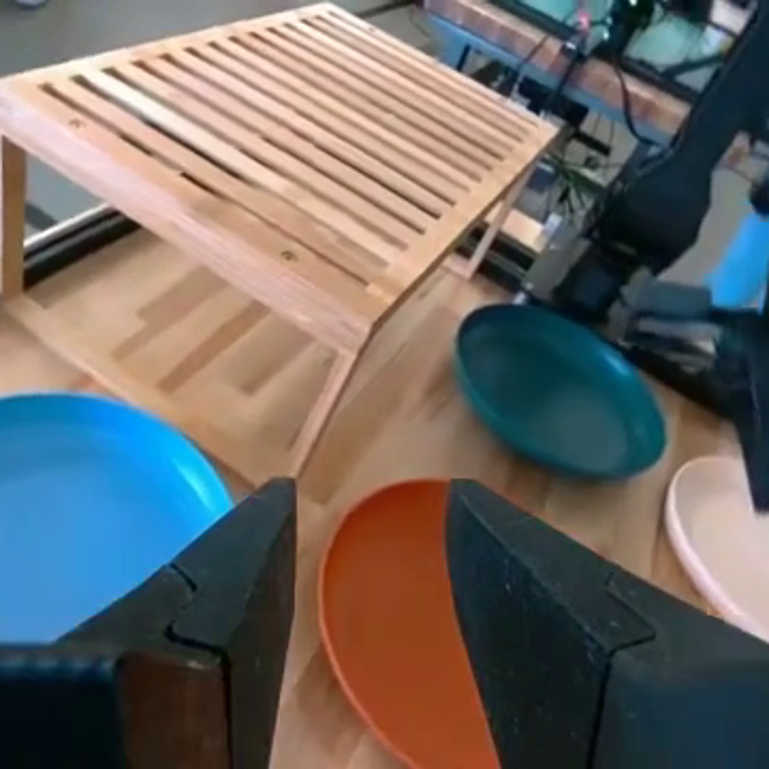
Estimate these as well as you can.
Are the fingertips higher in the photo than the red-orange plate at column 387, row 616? Yes.
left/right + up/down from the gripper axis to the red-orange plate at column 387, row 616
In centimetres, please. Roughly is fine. The gripper should go 3 centimetres right and 22 centimetres down.
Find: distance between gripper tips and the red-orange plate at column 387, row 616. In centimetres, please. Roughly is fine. It's 33 centimetres.
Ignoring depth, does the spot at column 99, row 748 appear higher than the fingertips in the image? No.
